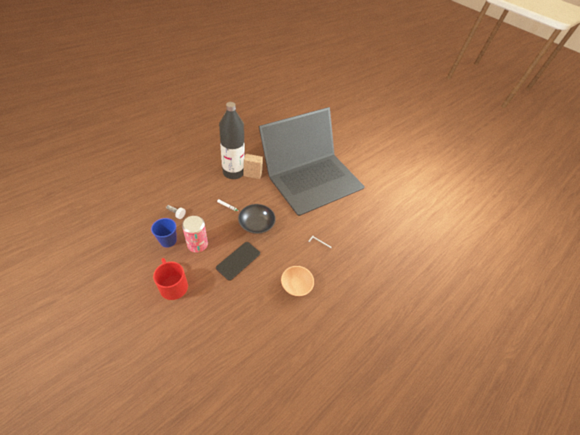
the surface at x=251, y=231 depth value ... 112 cm
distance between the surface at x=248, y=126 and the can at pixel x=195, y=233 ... 73 cm
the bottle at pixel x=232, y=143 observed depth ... 114 cm
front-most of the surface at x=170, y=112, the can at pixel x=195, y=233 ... the can at pixel x=195, y=233
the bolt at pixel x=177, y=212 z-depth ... 110 cm
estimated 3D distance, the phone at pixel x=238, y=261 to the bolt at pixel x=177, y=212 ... 28 cm
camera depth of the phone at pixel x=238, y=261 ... 104 cm
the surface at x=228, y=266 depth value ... 103 cm
